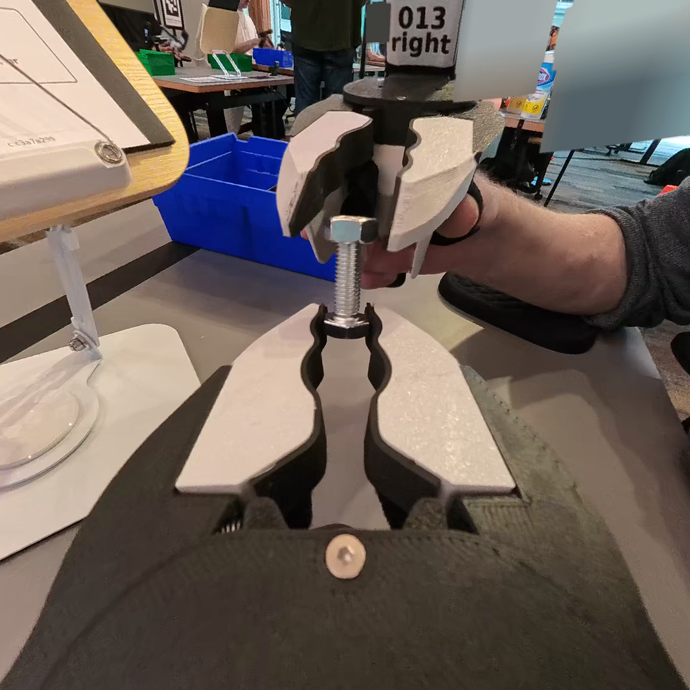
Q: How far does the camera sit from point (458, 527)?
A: 6.3 cm
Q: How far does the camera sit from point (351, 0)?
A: 179.3 cm
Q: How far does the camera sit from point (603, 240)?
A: 31.1 cm
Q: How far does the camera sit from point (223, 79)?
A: 196.5 cm
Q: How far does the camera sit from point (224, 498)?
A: 6.2 cm
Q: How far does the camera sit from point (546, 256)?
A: 29.4 cm
